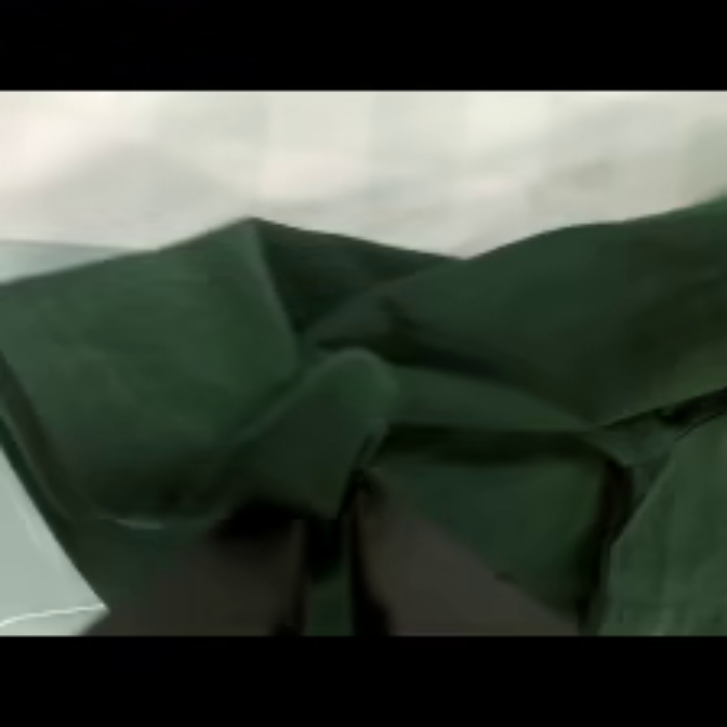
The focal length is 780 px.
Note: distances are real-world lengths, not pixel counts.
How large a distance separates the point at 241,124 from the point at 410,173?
6.8cm

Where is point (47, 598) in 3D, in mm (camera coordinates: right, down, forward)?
(-104, 79, 277)

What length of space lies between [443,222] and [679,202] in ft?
0.408

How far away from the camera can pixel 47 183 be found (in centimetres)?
24.6

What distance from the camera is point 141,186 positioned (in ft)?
0.843

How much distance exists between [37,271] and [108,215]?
2.9cm

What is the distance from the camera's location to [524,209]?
31.9 cm

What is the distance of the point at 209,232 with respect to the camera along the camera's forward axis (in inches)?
10.50

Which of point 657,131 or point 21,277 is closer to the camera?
point 21,277

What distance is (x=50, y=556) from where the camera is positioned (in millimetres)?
274

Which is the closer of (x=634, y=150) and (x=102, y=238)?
(x=102, y=238)

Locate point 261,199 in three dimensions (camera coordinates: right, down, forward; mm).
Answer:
(-27, -62, 274)

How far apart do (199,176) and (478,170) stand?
0.112 metres

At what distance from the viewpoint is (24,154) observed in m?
0.241

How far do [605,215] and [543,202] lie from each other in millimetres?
34

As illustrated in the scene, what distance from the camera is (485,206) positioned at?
312mm

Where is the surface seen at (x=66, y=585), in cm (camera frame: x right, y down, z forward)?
(-9.7, 7.5, 27.9)

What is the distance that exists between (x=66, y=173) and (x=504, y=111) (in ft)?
0.548

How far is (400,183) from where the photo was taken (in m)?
0.294

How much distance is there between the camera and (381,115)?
285 millimetres

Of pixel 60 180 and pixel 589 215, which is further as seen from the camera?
pixel 589 215
